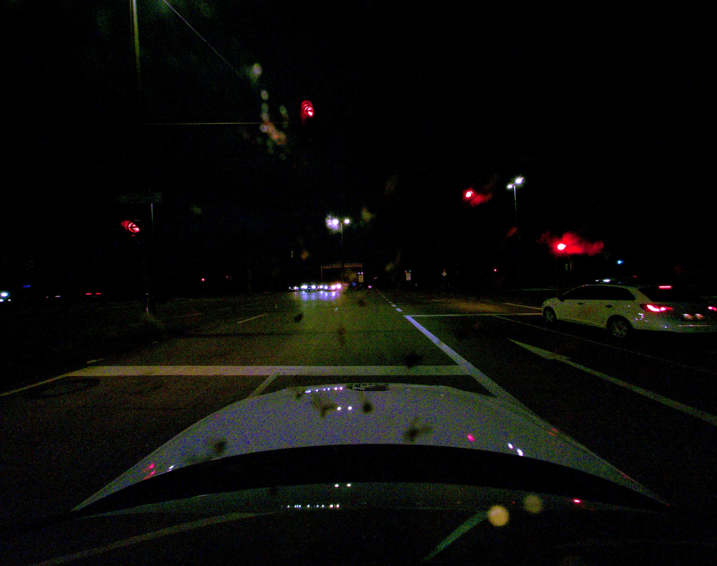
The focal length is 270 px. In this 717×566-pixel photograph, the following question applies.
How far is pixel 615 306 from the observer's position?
6789mm

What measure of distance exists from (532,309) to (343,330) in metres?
10.3

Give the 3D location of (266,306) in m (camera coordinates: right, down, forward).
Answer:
(-6.77, 1.72, 18.72)

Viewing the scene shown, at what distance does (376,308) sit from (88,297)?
3074cm

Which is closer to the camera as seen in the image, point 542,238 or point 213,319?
point 213,319

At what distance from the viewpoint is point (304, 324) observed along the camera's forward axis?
10.00 meters

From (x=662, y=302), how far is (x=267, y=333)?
9.99 meters

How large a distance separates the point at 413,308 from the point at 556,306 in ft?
24.1

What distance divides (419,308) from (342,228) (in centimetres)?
2979

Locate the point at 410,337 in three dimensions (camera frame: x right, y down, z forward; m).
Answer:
(1.28, 1.52, 7.38)

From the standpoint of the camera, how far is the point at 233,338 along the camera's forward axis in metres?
7.61

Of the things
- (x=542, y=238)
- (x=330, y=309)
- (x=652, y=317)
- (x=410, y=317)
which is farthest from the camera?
(x=542, y=238)

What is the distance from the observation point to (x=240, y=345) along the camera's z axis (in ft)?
22.2

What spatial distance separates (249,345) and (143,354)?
2.15m

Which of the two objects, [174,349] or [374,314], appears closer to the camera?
[174,349]

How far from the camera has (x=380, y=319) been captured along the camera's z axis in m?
11.0

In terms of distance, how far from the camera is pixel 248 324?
33.5 feet

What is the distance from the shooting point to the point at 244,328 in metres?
9.29

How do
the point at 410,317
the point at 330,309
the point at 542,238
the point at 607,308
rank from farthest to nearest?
the point at 542,238 > the point at 330,309 > the point at 410,317 > the point at 607,308

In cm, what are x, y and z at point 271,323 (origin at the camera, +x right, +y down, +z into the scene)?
(-353, 161, 1029)

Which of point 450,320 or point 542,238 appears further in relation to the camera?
point 542,238

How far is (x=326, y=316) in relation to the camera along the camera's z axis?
12.4 m

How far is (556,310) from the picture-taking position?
8794 mm
